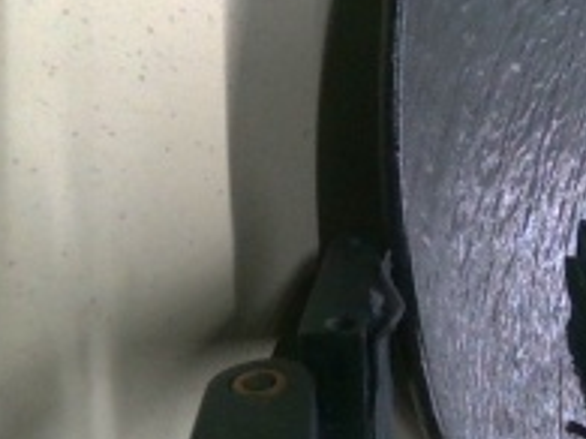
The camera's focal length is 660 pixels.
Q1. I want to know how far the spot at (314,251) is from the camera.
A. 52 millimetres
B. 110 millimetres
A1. B.

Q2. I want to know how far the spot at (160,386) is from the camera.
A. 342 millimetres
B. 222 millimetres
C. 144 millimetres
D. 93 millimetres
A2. D.

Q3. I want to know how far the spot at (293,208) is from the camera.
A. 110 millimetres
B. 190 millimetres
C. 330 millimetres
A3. A.

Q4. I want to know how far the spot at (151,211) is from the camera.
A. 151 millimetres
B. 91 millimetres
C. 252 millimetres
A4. B.

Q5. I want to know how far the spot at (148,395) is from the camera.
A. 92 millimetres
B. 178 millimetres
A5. A.

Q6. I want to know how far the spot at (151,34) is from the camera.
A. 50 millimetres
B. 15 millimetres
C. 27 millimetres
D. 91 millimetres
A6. D.

